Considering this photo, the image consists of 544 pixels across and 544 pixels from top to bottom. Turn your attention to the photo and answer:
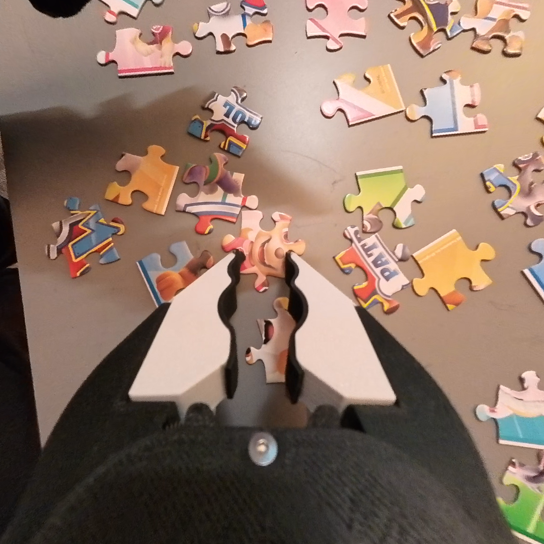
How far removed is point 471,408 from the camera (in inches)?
5.90

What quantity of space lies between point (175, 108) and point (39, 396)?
0.201m

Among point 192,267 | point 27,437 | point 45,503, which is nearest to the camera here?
point 45,503

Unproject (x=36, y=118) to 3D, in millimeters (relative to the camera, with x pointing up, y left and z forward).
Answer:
(102, 158, 163)

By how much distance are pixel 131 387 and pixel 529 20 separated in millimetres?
311

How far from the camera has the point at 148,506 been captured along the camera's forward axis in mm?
41

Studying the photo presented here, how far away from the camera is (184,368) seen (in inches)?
2.69

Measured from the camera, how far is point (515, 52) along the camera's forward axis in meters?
0.173

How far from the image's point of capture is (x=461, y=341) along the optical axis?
0.505 ft

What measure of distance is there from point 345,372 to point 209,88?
191 mm

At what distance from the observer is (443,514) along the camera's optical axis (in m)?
0.042

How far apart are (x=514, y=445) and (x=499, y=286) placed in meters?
0.092

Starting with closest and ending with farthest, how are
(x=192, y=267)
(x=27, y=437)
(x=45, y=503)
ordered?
1. (x=45, y=503)
2. (x=192, y=267)
3. (x=27, y=437)

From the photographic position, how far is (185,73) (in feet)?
0.556

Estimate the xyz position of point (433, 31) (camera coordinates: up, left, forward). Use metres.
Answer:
(0.160, -0.107, 0.173)

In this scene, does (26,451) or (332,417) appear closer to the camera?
(332,417)

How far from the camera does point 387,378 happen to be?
0.068 metres

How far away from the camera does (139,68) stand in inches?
6.56

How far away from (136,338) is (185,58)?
0.191 m

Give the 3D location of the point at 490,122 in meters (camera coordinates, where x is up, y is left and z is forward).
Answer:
(0.097, -0.142, 0.170)

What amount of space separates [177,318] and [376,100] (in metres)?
0.183

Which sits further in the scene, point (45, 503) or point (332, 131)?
point (332, 131)

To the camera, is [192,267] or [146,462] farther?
[192,267]
